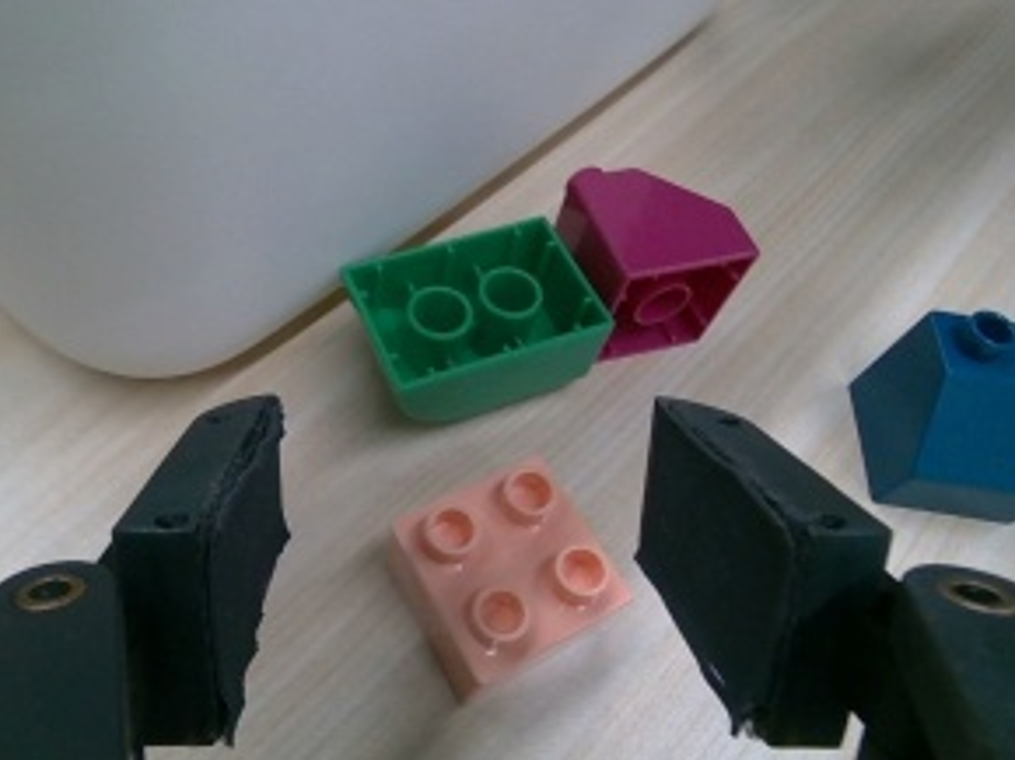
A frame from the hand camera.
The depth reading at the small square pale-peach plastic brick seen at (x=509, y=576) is 0.13 m.
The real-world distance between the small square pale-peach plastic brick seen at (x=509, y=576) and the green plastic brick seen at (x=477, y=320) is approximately 0.06 m.
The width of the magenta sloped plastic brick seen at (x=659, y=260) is 0.03 m.
